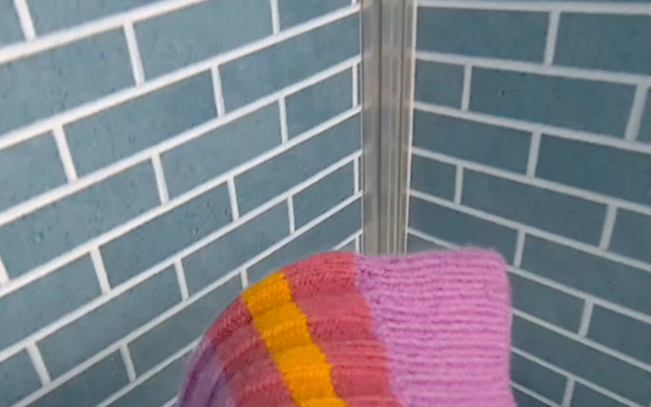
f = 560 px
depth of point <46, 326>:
0.36m
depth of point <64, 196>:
0.35m
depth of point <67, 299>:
0.37m
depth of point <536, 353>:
0.56m
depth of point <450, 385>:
0.10m
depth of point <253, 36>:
0.43m
